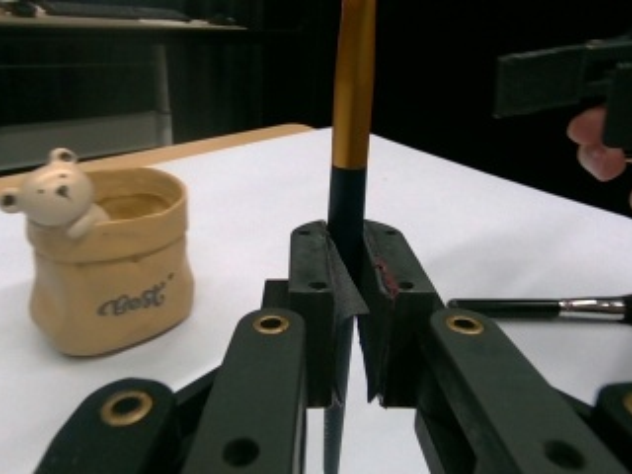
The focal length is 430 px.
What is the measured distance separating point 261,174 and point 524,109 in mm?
308

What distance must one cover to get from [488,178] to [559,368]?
0.313 meters

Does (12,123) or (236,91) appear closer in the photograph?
(12,123)

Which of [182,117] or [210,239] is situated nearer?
[210,239]

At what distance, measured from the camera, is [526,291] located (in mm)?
312

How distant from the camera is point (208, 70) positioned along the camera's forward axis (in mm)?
2054

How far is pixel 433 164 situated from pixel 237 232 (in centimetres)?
29.8

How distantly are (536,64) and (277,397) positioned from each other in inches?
7.12

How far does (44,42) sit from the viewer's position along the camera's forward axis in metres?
0.956

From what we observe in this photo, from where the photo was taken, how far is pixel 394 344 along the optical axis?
0.076m

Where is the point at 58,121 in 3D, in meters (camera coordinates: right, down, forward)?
(-0.951, -0.426, 1.537)

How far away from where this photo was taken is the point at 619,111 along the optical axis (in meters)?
0.136

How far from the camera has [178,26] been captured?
1.185m

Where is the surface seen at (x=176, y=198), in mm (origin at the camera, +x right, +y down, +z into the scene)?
(-77, -21, 233)

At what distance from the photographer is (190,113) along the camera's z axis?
2079mm

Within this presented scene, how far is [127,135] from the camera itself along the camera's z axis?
5.649 ft

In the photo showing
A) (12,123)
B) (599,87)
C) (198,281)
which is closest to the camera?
(599,87)

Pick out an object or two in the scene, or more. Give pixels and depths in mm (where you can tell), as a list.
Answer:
- black makeup brush (573,307): 282 mm
- stick (352,119)
- pot (111,261): 194 mm
